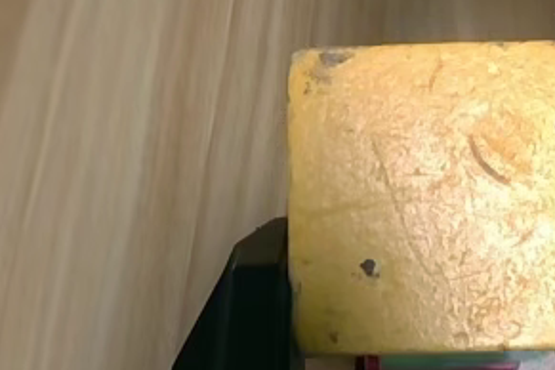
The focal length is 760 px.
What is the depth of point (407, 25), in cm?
27.9
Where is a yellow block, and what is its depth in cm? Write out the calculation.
Pixel: (435, 197)
Edge pixels: (432, 45), (442, 353)
Size in pixels = √((442 − 432)² + (353 − 45)²) = 308 px
Actual size ≈ 4.2 cm
Depth = focal length × actual size / size in pixels = 760 × 4.2 / 308 = 10.4 cm
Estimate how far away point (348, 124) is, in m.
0.104
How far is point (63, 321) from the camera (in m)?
0.245
